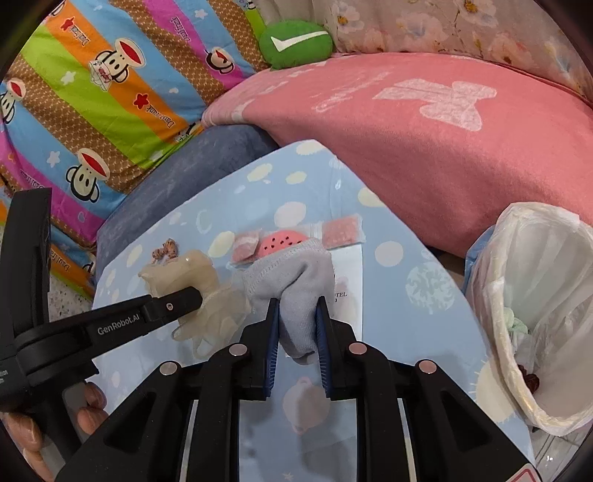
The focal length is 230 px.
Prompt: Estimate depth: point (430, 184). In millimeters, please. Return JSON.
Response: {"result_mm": 306}

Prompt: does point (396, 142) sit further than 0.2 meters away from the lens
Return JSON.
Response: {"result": true}

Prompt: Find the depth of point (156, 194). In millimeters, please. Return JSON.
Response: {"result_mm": 613}

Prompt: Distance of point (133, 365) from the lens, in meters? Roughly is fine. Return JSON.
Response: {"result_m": 0.25}

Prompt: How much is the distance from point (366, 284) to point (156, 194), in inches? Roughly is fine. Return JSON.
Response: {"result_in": 27}

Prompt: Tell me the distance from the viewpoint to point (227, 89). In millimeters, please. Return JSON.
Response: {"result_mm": 835}

